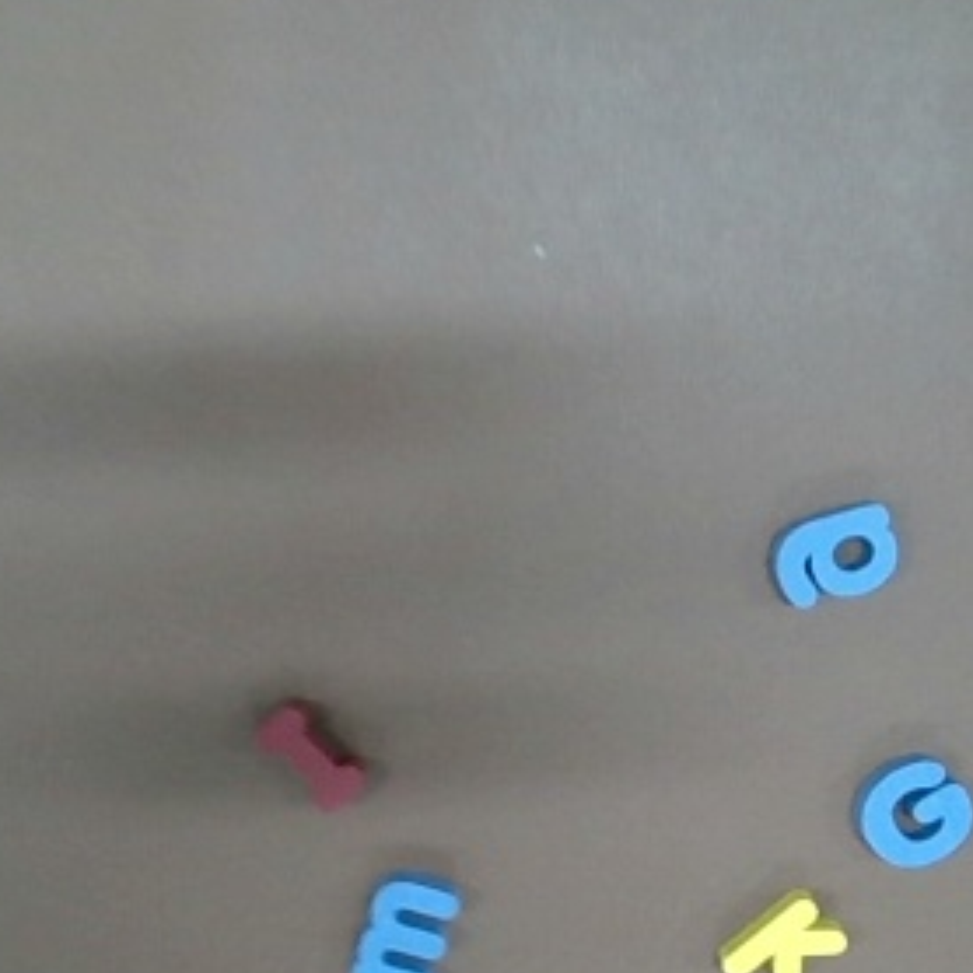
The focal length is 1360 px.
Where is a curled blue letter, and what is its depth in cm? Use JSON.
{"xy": [915, 792], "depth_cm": 39.9}
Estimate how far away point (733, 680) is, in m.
0.391
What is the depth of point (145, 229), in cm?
35.6
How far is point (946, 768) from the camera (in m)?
0.395
